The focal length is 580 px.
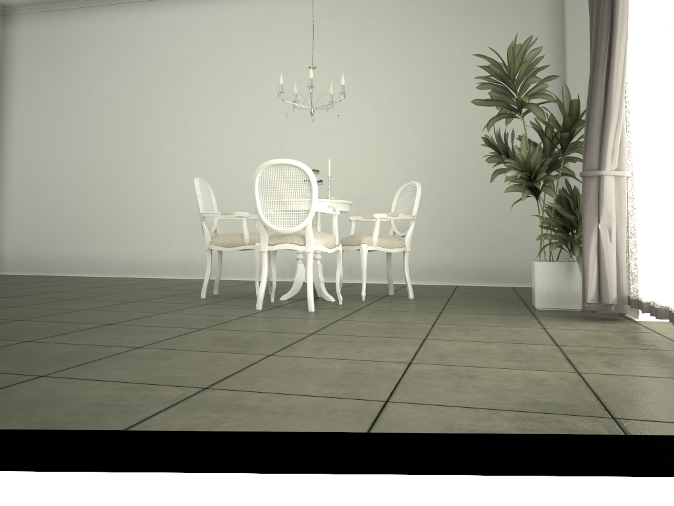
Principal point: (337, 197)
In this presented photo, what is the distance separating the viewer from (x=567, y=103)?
4.17 m

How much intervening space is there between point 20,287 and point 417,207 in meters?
4.15

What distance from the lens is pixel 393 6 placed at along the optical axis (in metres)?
7.38

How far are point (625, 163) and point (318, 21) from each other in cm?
492

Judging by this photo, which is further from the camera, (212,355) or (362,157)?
(362,157)

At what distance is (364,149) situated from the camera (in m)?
7.32

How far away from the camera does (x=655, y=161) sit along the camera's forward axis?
3.01 m

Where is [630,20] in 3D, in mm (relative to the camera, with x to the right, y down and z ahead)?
(1789, -1085, 3546)

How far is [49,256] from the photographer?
830 centimetres

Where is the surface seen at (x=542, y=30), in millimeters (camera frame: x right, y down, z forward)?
(2440, -1990, 6915)

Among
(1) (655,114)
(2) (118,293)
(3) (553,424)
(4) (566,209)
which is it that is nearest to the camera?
(3) (553,424)

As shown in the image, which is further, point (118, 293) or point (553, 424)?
point (118, 293)

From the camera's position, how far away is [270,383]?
194cm

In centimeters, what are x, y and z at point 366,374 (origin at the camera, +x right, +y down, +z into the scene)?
(11, 63, 208)

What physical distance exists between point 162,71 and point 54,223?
2.68m

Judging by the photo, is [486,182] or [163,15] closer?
[486,182]

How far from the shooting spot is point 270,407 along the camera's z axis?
1645 millimetres

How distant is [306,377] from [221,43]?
262 inches

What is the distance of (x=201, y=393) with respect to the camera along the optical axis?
1.79 metres

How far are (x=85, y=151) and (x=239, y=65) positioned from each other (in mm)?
2593

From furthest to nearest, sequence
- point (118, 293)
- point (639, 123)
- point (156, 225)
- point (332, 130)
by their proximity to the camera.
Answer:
point (156, 225)
point (332, 130)
point (118, 293)
point (639, 123)

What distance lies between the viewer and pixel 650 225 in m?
3.11

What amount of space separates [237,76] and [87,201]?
2.81 metres
